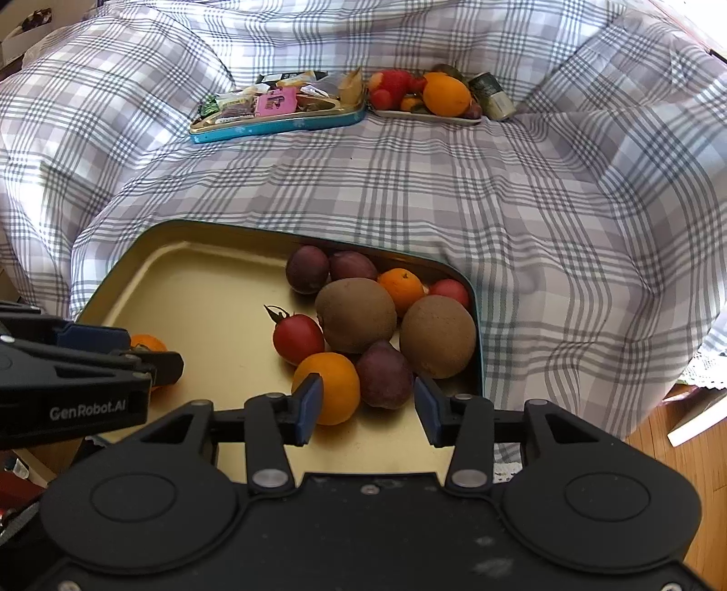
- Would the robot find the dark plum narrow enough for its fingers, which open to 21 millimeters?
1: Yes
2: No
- 2
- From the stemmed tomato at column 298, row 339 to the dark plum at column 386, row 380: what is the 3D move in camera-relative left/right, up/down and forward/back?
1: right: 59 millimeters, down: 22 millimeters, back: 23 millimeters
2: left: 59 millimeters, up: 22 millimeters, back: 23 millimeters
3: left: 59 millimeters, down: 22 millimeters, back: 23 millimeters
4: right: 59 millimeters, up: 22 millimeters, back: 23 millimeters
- 1
